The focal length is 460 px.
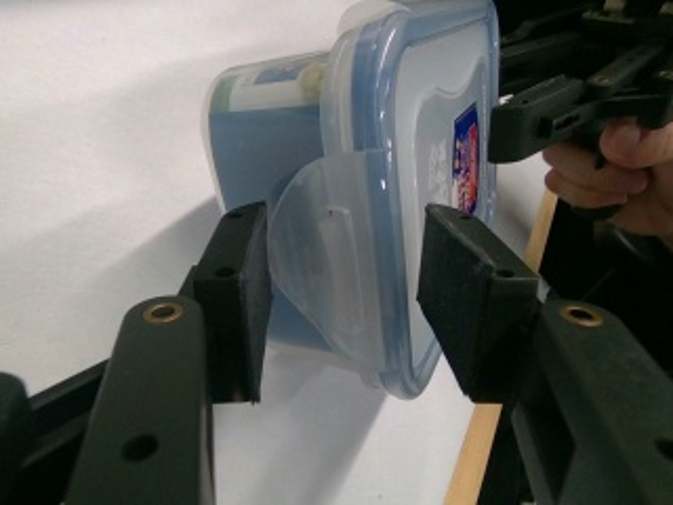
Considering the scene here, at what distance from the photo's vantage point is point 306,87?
0.345ft

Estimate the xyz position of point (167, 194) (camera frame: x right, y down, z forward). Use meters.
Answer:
(-0.055, -0.019, 0.145)

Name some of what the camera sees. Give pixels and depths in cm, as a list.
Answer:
- container (396, 158): 9.8 cm

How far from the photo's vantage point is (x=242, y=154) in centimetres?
11.5

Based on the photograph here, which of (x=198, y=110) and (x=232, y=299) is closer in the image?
(x=232, y=299)

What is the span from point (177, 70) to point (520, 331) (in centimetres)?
15.8

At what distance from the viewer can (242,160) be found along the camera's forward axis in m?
0.116

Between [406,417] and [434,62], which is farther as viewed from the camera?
[406,417]

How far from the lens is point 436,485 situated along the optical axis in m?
0.162

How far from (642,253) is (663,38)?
0.647 feet

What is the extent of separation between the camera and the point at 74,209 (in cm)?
12.3

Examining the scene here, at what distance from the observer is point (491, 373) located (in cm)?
8.4

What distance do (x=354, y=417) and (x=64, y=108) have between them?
0.134 metres

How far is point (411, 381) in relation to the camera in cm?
11.6

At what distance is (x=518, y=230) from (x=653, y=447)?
10.83 inches

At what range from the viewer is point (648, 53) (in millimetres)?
184

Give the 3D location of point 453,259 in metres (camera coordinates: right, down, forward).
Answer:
(0.023, 0.001, 0.091)

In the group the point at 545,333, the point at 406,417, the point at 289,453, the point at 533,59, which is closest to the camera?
the point at 545,333
